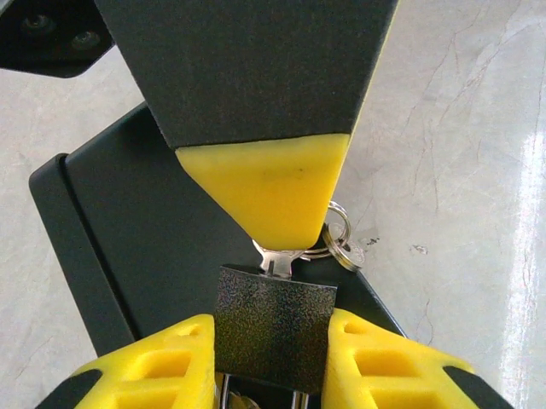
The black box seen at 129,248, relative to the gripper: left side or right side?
Left.
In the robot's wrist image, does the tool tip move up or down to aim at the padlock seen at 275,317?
Up.
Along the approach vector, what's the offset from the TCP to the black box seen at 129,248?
Approximately 32 mm.
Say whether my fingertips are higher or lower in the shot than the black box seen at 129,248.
Lower.
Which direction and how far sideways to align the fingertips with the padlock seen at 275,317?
Right by 1 mm.
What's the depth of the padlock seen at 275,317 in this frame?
Approximately 84 mm.
